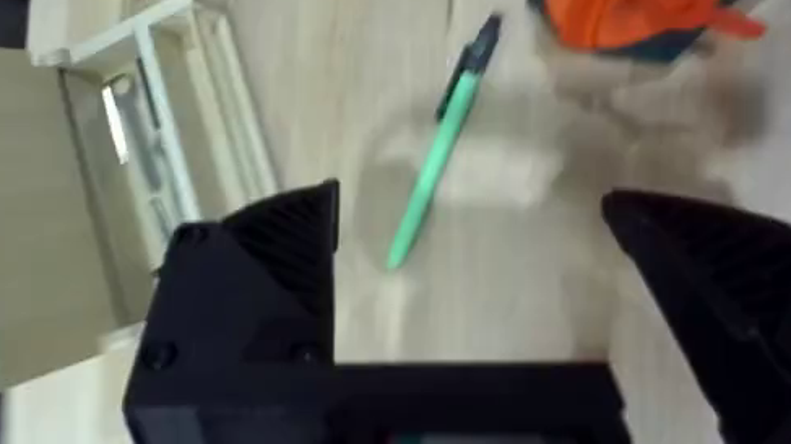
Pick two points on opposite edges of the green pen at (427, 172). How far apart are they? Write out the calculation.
Real size ~ 14.9 cm
Edge pixels: (388, 268), (494, 13)
Apparent size = sqrt((494 - 388)**2 + (268 - 13)**2) = 276 px
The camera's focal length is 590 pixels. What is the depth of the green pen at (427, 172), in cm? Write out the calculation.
Distance = focal length * real size / apparent size = 590 * 14.9 / 276 = 31.9 cm
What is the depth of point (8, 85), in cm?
34.2
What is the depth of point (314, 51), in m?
0.354
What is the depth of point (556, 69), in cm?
30.3
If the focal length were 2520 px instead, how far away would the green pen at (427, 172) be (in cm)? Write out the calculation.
Distance = focal length * real size / apparent size = 2520 * 14.9 / 276 = 136.0 cm
